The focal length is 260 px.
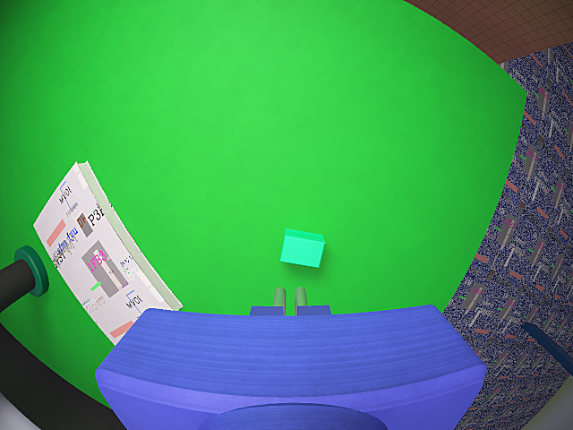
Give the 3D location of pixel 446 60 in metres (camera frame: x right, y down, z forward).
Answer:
(0.177, -0.172, 0.211)

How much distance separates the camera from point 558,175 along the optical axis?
0.81m

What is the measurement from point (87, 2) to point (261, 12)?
0.864 ft

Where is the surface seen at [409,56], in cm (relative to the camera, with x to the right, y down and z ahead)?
(12.9, -16.6, 21.3)

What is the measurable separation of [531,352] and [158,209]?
2414mm

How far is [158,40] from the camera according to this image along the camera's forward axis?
0.21m

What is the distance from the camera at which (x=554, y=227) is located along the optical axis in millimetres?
876

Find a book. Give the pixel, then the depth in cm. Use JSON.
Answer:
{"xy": [99, 255], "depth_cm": 24.9}

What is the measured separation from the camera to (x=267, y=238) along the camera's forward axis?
261 mm

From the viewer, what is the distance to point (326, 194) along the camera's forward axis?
0.25 meters

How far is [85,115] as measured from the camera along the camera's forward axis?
0.750 feet

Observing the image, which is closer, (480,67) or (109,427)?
(480,67)

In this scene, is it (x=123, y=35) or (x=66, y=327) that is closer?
(x=123, y=35)

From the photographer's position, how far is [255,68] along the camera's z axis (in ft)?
0.72

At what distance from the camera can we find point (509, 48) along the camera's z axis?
0.23 metres

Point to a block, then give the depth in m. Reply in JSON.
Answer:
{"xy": [302, 248], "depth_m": 0.236}

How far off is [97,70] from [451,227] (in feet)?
1.51

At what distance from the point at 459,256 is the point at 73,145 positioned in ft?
1.64
